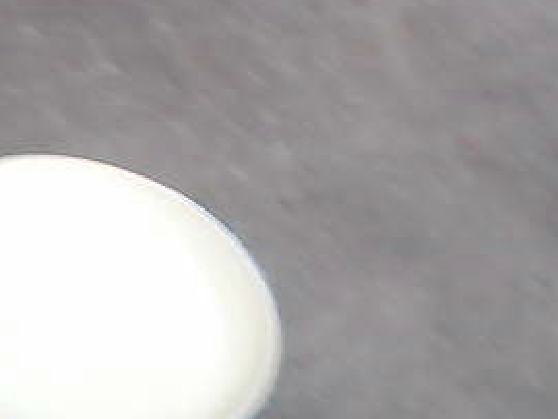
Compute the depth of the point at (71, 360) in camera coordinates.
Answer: Roughly 480mm
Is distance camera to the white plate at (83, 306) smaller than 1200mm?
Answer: Yes
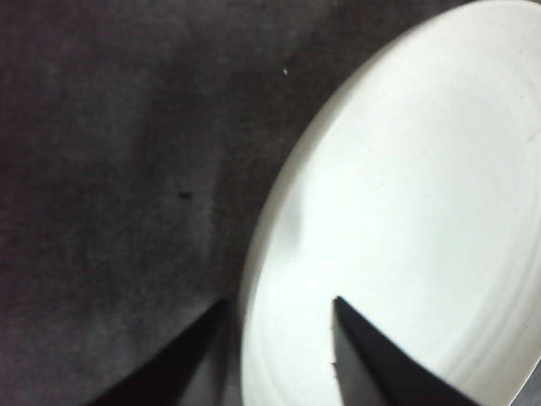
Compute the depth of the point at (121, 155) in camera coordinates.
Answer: Roughly 112mm
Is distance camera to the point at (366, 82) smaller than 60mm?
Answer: No
